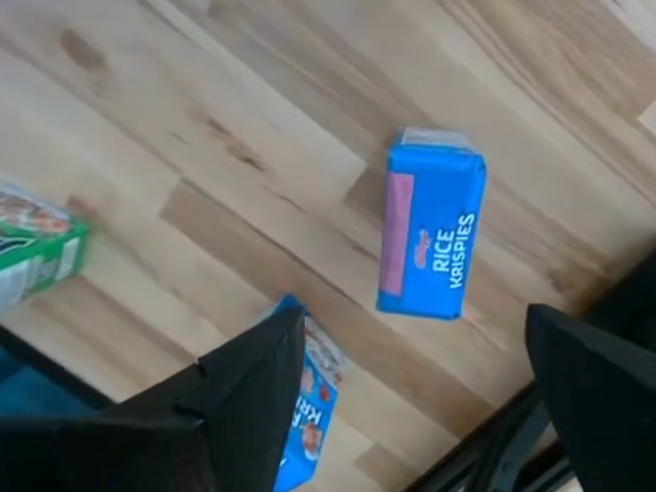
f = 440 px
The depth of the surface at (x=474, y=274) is 31.4 centimeters.
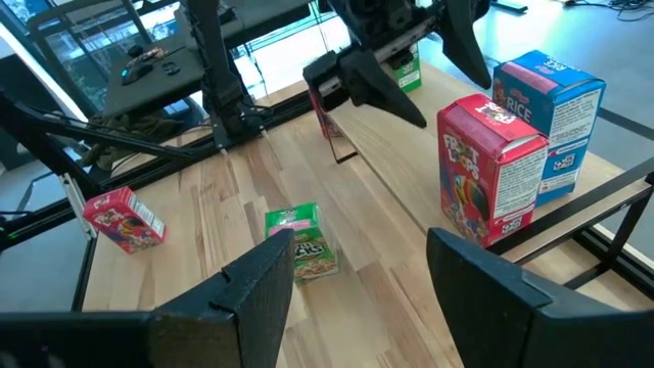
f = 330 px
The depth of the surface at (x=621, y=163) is 150.8 centimeters.
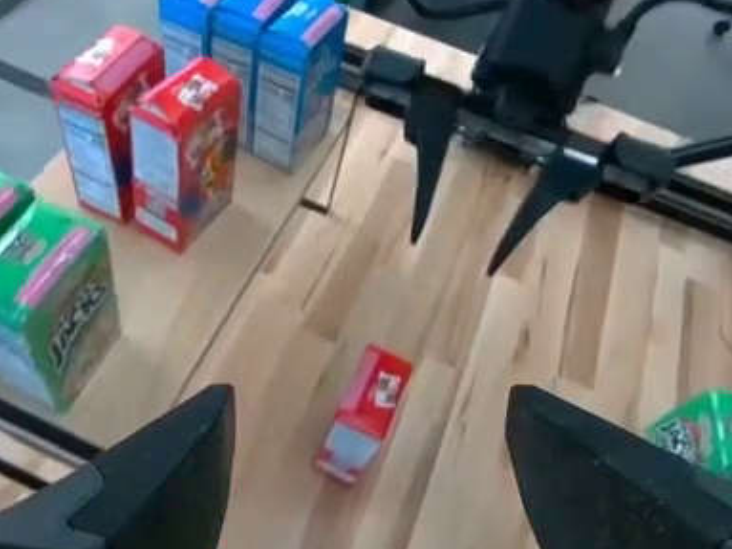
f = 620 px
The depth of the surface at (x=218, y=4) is 46.1 centimeters.
